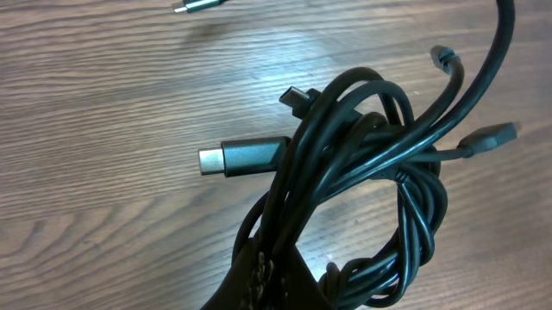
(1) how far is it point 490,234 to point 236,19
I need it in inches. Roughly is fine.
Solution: 12 inches
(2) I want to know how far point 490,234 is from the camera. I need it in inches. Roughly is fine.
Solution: 10 inches
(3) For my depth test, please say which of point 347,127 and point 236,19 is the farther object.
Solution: point 236,19
